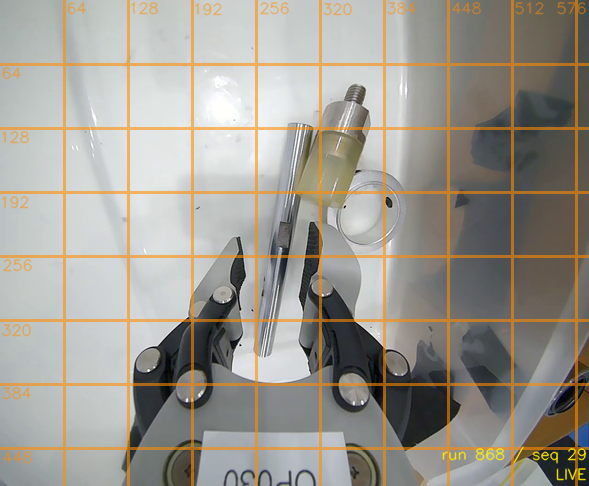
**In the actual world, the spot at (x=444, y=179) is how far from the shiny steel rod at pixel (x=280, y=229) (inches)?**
About 3.8 in

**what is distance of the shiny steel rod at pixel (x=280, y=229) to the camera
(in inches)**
About 5.3 in

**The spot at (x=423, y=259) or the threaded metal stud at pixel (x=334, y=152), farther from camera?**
The spot at (x=423, y=259)

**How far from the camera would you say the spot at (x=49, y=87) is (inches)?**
About 4.1 in

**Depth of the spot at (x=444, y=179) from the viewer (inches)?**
About 4.6 in

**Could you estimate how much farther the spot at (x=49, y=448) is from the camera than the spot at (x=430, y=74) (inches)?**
About 3.2 in

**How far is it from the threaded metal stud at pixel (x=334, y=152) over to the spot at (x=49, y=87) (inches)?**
About 5.7 in

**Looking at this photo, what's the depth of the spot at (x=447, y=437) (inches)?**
About 4.4 in

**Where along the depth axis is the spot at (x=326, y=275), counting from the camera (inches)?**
About 3.9 in

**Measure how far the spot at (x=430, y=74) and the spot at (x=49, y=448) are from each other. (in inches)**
About 16.7 in

